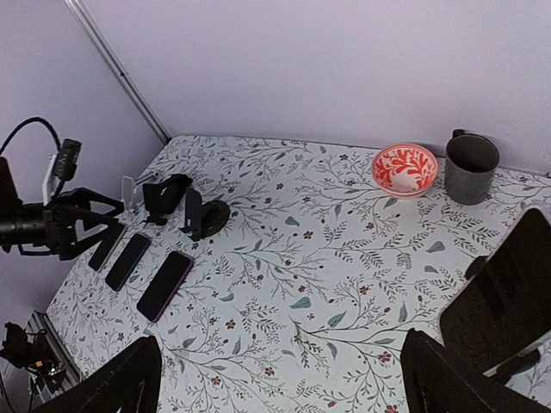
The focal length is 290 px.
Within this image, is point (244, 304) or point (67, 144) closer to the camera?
point (67, 144)

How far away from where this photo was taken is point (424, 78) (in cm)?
41.9

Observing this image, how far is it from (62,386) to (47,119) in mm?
690

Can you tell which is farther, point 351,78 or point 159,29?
point 159,29

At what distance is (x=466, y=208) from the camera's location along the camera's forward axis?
0.421 metres

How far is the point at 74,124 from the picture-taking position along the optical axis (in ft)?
2.284

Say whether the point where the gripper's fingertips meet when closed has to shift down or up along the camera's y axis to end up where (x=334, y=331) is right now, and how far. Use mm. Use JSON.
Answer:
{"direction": "down", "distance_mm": 127}

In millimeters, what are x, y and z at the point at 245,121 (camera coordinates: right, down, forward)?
(-79, -214, 733)

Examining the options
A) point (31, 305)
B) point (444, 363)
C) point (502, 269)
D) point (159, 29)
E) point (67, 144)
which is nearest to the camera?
point (444, 363)

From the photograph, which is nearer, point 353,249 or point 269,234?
point 353,249

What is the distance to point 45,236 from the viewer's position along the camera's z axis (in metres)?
0.306

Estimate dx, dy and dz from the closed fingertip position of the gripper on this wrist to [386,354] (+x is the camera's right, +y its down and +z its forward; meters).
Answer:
(0.144, 0.147, 0.243)

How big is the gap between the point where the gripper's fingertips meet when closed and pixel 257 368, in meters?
0.347

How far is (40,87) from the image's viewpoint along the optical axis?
1.903 ft

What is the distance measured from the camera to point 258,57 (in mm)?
548

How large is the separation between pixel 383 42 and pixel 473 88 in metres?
0.167

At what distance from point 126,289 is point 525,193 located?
0.819 m

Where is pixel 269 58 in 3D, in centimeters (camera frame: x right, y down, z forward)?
(-1.3, -29.4, 53.8)

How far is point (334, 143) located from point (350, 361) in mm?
465

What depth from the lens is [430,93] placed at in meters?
0.433

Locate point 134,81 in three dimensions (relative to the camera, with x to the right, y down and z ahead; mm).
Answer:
(-448, -390, 797)

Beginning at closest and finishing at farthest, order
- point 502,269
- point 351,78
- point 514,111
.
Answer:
point 502,269 < point 514,111 < point 351,78

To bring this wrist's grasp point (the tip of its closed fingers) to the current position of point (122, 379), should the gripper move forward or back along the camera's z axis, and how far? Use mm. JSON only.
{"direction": "back", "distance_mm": 27}

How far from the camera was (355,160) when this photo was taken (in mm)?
577

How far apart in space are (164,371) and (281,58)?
616mm

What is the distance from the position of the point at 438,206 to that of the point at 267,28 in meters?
0.444

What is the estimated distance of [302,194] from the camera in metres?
0.570
